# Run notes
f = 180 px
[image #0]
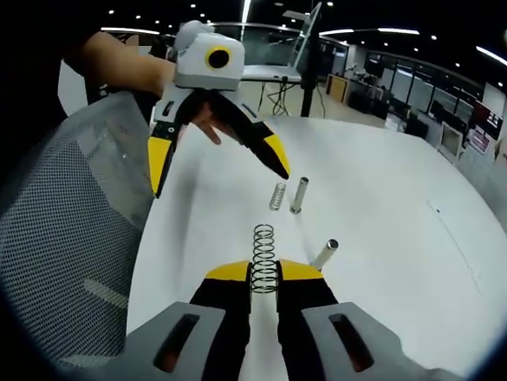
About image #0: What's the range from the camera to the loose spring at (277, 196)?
Measured from the camera, the loose spring at (277, 196) is 11.0 inches away.

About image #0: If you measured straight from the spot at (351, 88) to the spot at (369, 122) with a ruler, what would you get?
The real-world distance between the spot at (351, 88) and the spot at (369, 122) is approximately 48.7 inches.

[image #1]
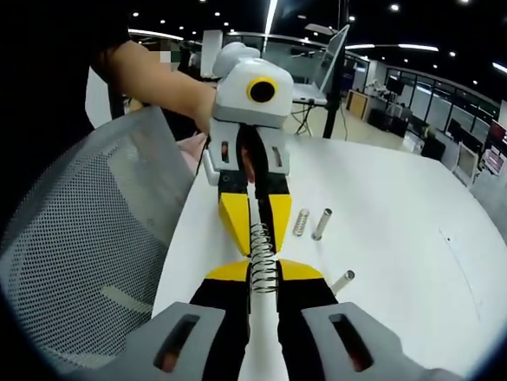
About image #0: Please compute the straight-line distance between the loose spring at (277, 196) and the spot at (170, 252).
The loose spring at (277, 196) and the spot at (170, 252) are 6.8 inches apart.

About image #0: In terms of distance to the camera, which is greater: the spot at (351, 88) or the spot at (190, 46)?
Of the spot at (351, 88) and the spot at (190, 46), the more remote from the camera is the spot at (351, 88).

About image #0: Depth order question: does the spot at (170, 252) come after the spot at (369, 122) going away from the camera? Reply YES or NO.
NO

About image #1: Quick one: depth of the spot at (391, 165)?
From where the picture was taken, the spot at (391, 165) is about 20.0 inches away.

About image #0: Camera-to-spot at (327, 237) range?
The distance from the camera to the spot at (327, 237) is 9.1 inches.

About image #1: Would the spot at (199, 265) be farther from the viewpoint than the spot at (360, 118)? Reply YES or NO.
NO

